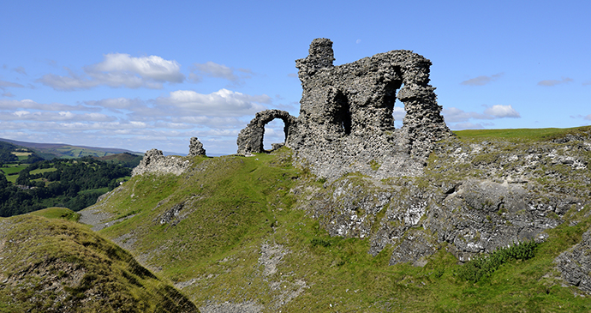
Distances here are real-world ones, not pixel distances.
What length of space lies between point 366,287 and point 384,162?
578 inches

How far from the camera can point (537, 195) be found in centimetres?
1722

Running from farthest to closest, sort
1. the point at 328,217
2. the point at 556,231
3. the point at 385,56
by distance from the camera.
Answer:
1. the point at 385,56
2. the point at 328,217
3. the point at 556,231

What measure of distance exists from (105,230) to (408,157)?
40.6 metres

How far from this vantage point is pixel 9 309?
31.1ft

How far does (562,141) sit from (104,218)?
6083 cm

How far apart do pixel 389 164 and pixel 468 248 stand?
44.9ft

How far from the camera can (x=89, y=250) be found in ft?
40.4

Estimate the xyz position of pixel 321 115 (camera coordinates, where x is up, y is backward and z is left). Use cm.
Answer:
(510, -4053, -324)

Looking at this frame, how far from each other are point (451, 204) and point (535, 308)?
726 centimetres

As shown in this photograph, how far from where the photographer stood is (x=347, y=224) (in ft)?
82.5

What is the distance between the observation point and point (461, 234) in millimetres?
18156

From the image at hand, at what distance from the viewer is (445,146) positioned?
2755 cm

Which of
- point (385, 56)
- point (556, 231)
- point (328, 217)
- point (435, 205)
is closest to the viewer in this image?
point (556, 231)

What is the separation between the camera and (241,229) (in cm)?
3319

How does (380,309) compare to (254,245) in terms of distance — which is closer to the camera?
(380,309)

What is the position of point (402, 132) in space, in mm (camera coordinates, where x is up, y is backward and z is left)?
(2237, -30484, -10026)

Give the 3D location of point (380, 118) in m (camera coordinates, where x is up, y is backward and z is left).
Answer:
(3.85, -33.38, -8.70)

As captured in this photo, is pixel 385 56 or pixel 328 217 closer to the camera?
pixel 328 217

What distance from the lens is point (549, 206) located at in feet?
54.5

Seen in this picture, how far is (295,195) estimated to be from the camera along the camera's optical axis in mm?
37031

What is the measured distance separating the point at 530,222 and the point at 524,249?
1592 mm

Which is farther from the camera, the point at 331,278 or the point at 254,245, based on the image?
the point at 254,245
